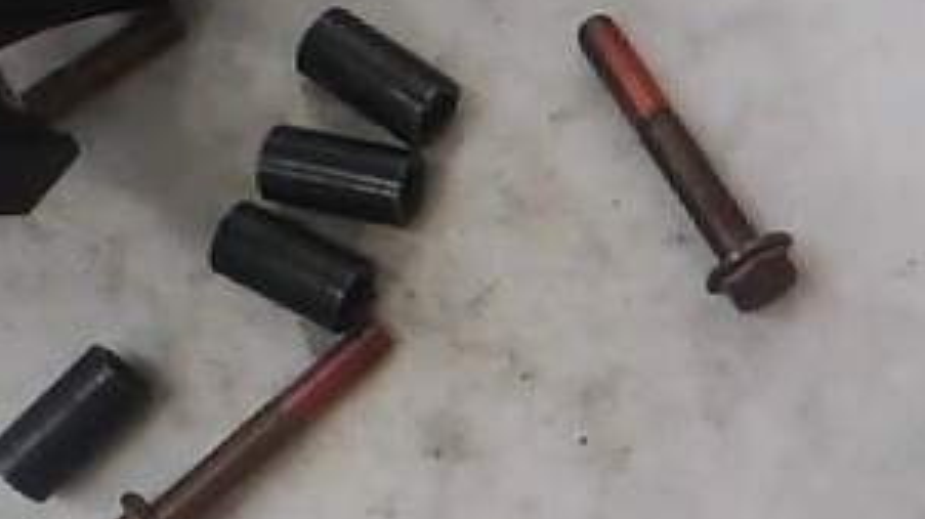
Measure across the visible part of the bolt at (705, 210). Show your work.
Real size: about 6.1 cm
Edges: (606, 88), (777, 297)
Size in pixels = sqrt((777 - 606)^2 + (297 - 88)^2) = 270 px
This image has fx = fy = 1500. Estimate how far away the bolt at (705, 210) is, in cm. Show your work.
Distance = focal length * real size / size in pixels = 1500 * 6.1 / 270 = 33.9 cm
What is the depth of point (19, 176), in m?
0.283
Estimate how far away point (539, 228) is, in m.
0.339
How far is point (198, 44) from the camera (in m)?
0.361
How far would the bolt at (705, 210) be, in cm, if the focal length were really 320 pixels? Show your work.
Distance = focal length * real size / size in pixels = 320 * 6.1 / 270 = 7.2 cm
